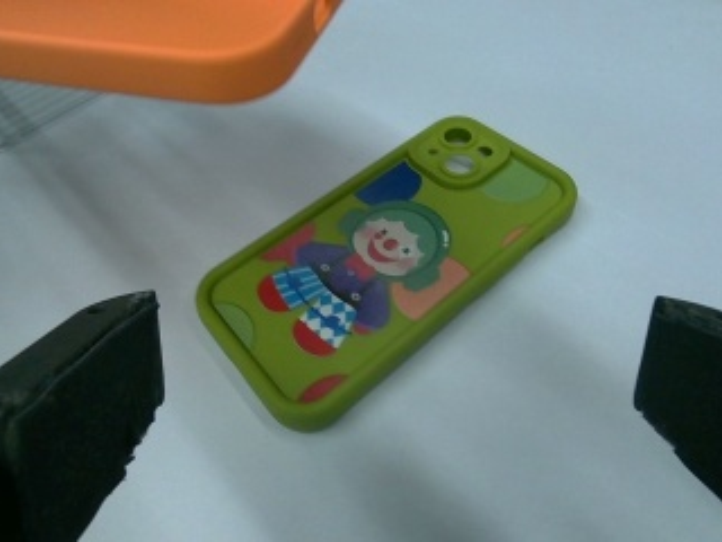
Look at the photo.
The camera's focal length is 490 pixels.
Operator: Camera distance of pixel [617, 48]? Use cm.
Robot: Pixel [617, 48] sits about 26.8 centimetres away.
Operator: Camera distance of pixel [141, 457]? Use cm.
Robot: Pixel [141, 457] sits about 16.3 centimetres away.
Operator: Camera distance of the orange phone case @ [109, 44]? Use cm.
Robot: The orange phone case @ [109, 44] sits about 10.5 centimetres away.
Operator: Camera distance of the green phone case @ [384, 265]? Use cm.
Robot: The green phone case @ [384, 265] sits about 18.6 centimetres away.
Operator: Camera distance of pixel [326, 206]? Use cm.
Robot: Pixel [326, 206] sits about 20.4 centimetres away.
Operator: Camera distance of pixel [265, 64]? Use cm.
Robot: Pixel [265, 64] sits about 10.4 centimetres away.
